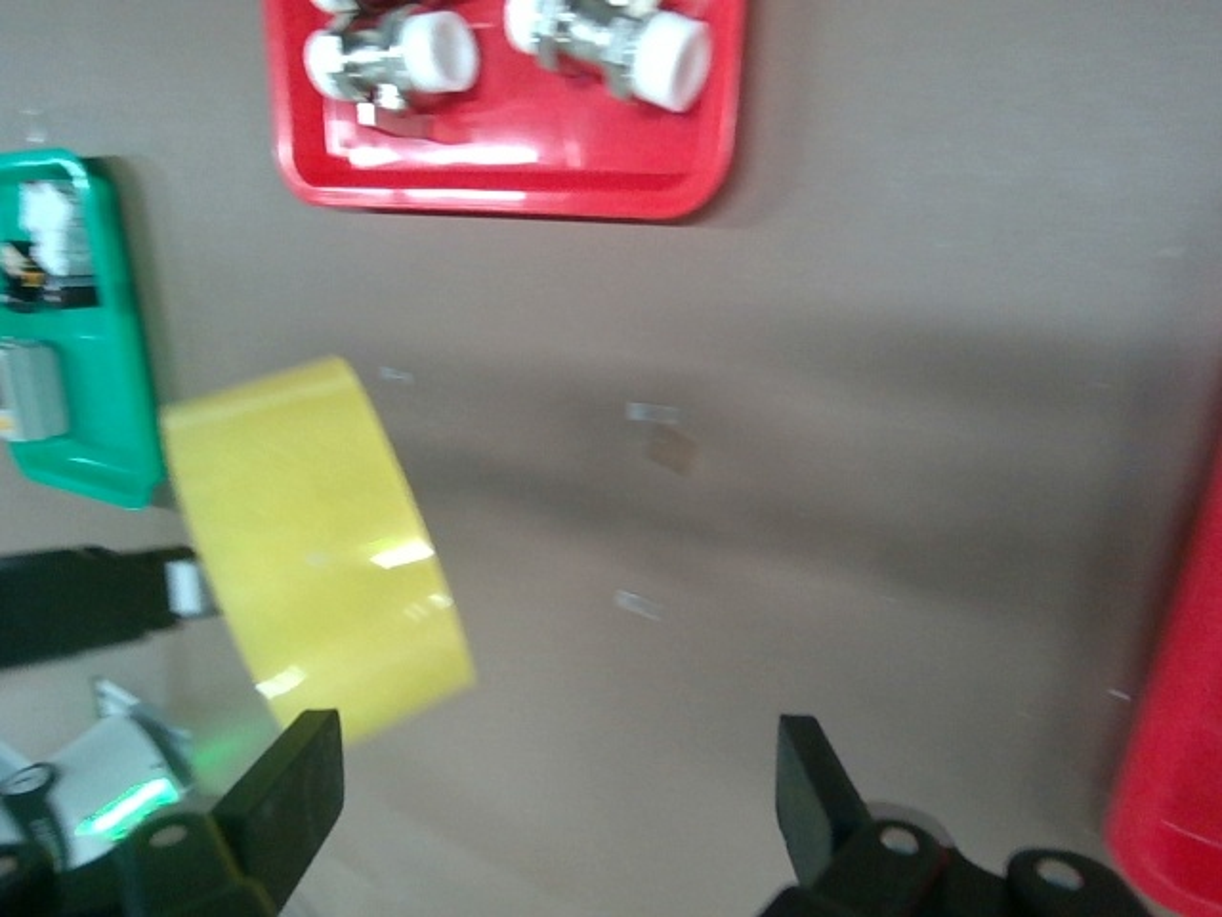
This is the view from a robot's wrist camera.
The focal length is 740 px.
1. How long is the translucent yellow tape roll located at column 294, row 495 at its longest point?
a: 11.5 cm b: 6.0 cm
a
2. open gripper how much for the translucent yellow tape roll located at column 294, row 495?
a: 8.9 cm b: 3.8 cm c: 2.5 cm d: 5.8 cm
d
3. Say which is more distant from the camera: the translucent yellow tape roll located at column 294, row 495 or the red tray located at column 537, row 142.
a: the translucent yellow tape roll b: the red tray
b
